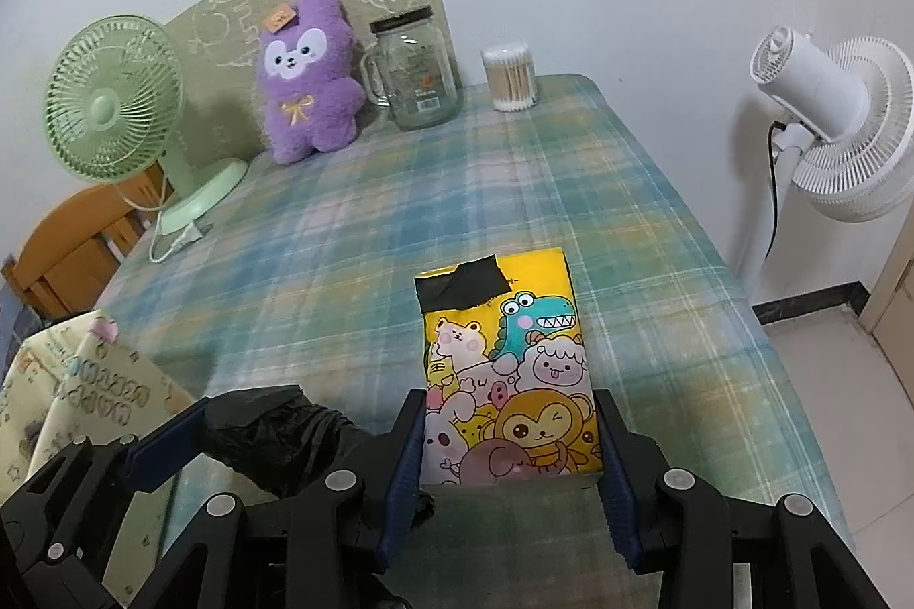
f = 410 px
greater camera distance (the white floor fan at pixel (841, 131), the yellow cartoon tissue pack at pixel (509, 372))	the white floor fan
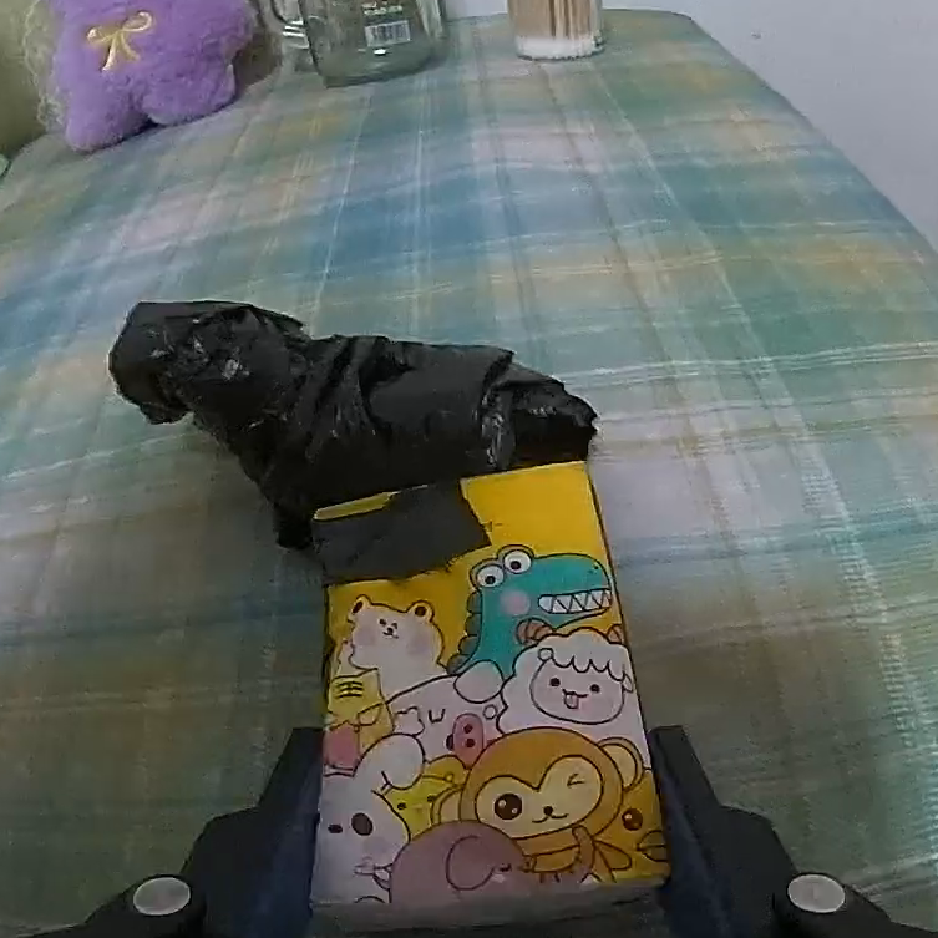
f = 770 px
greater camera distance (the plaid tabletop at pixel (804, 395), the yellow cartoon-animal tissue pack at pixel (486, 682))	the plaid tabletop
